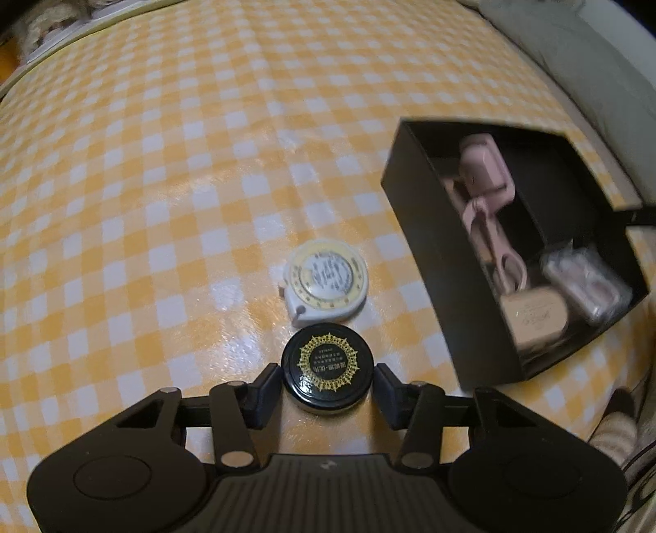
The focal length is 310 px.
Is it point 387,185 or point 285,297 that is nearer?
point 285,297

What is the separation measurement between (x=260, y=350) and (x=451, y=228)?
0.421 feet

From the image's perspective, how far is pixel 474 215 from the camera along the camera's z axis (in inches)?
7.55

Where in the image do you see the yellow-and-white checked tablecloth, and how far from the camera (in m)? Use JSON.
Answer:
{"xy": [172, 172], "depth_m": 0.201}

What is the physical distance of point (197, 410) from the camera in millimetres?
94

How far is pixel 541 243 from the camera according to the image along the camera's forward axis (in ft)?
0.60

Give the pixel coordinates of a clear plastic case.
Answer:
[582, 286]

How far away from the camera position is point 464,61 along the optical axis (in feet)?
1.00

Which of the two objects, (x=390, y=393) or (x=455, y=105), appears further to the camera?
(x=455, y=105)

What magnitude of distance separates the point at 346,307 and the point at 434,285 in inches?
2.45

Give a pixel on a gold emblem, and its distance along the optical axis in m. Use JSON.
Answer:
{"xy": [327, 365], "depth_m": 0.152}

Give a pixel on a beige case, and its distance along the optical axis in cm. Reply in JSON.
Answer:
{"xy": [534, 315], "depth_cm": 15.8}

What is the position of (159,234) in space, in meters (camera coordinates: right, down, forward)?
(-0.116, -0.045, 0.186)

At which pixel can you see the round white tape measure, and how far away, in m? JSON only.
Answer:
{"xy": [324, 284], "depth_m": 0.178}

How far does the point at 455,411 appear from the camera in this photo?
0.09 meters

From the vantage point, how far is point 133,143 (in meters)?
0.20

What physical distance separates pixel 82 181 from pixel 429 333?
30.1cm

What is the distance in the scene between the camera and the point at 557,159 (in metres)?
0.21

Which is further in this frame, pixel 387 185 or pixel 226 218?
pixel 387 185

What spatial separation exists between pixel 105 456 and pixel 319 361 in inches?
4.43

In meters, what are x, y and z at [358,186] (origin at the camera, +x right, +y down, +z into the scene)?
(0.024, -0.086, 0.222)

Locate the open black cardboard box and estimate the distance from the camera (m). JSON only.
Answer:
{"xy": [446, 283], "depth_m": 0.176}

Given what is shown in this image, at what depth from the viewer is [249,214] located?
0.660 feet
